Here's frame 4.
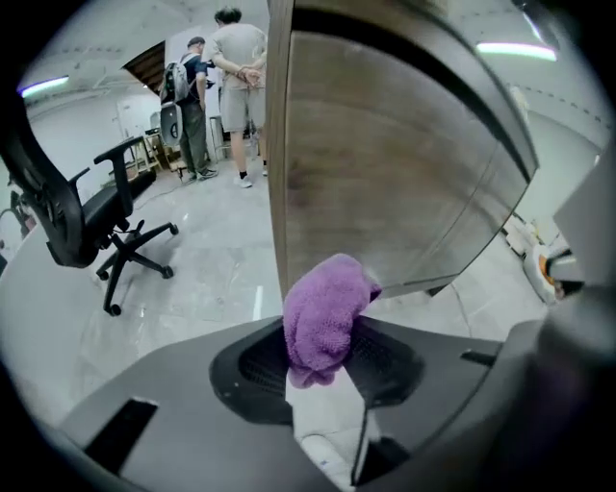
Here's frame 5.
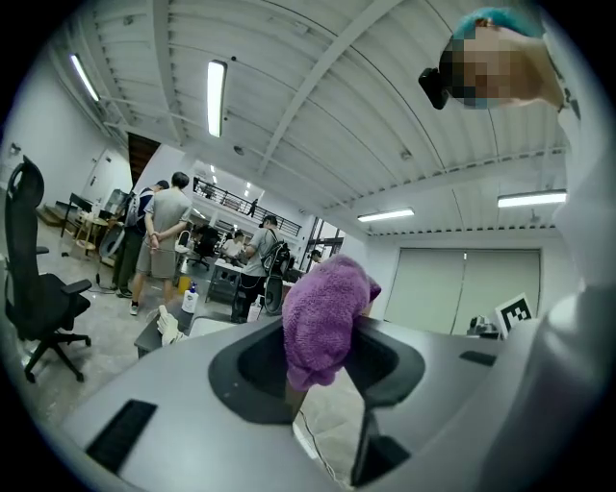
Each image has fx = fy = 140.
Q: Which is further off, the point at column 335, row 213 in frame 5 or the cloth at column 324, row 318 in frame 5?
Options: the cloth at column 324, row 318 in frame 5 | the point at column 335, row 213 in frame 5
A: the point at column 335, row 213 in frame 5
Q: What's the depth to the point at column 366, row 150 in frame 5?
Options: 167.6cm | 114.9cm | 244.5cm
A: 167.6cm
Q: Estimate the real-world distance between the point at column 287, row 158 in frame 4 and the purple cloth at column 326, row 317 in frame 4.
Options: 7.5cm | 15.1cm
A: 15.1cm
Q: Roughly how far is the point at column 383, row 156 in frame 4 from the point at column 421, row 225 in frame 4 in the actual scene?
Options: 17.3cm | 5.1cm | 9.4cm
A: 17.3cm
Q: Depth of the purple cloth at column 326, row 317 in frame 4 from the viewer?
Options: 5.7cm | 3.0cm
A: 5.7cm
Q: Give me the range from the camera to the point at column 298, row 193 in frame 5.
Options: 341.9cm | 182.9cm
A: 341.9cm
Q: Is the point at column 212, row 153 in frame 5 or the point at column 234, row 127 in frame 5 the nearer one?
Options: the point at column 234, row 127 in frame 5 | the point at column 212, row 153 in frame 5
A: the point at column 234, row 127 in frame 5
